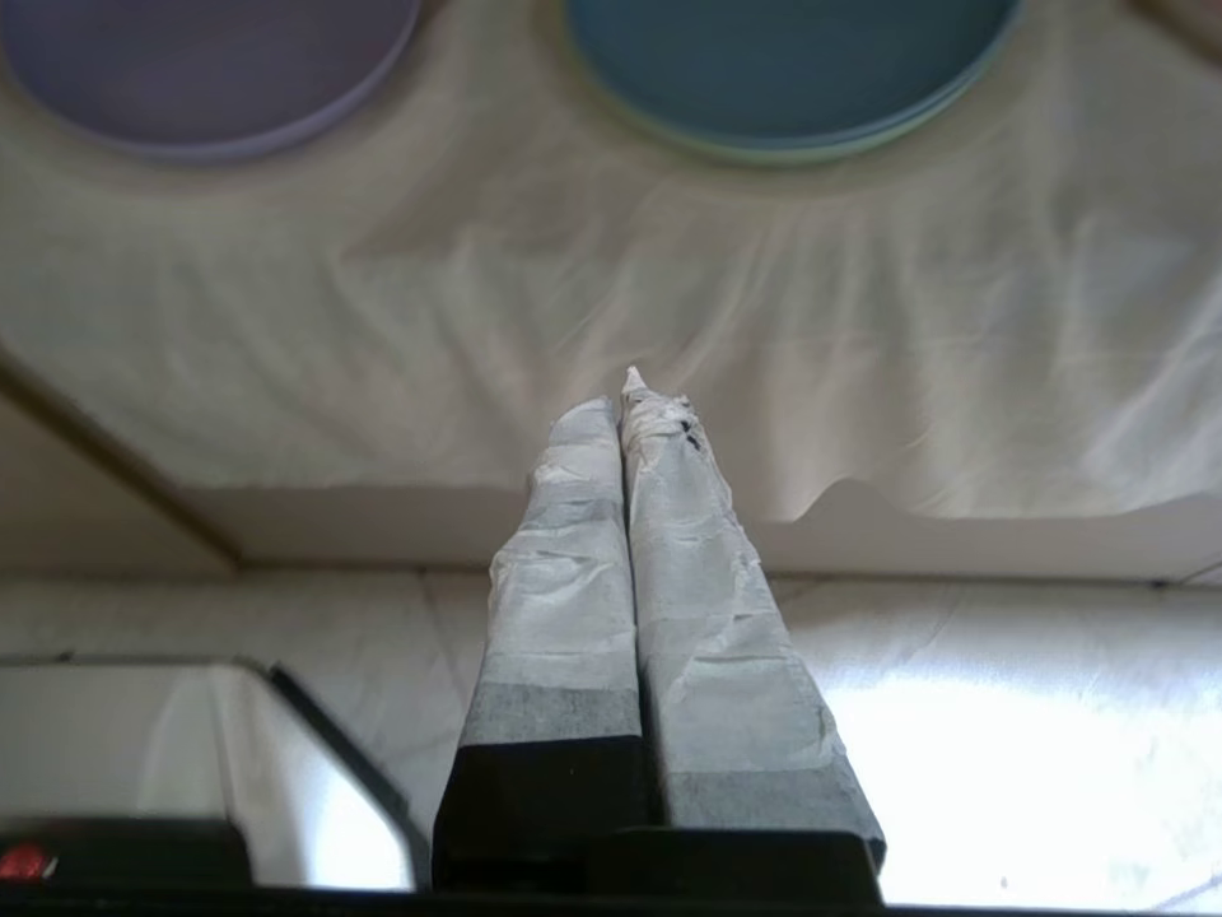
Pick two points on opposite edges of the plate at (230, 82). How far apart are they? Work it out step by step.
Real size ≈ 16.1 cm
Endpoints: (19, 82), (381, 82)
Size in the image = 381 − 19 = 362 px
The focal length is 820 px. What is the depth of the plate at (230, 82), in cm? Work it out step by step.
Distance from the camera = focal length × real size / size in the image = 820 × 16.1 / 362 = 36.5 cm
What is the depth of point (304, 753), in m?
0.50
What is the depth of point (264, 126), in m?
0.37
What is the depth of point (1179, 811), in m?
0.65
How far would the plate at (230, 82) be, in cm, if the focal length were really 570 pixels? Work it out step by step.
Distance from the camera = focal length × real size / size in the image = 570 × 16.1 / 362 = 25.4 cm
